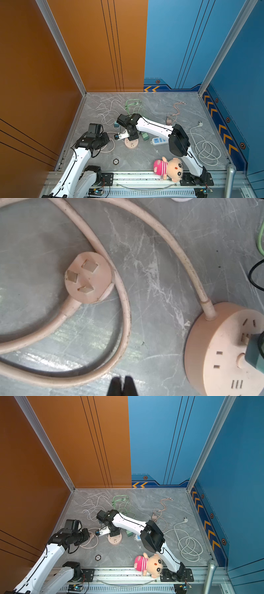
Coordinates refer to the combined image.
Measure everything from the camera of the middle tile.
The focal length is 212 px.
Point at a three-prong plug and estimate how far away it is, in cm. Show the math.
Position in the image: (88, 278)
Edge pixels: (72, 297), (106, 260)
Size in pixels = sqrt((106 - 72)**2 + (297 - 260)**2) = 50 px
True size ~ 3.6 cm
Distance from the camera = focal length * true size / size in pixels = 212 * 3.6 / 50 = 15.3 cm
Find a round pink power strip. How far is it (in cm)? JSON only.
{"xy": [220, 370], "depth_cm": 20.5}
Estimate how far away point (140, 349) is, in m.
0.204
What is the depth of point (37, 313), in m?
0.166
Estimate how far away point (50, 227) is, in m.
0.165
